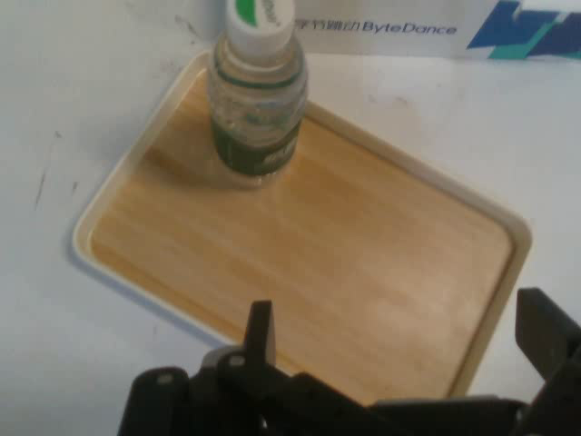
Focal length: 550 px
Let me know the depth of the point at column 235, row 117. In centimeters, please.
31.3 centimeters

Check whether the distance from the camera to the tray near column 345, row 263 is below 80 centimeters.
Yes

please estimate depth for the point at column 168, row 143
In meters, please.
0.426 meters

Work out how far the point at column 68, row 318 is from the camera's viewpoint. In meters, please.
0.391 meters

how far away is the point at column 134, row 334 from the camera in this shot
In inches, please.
15.4 inches

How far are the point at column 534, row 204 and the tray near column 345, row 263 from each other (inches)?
6.3 inches

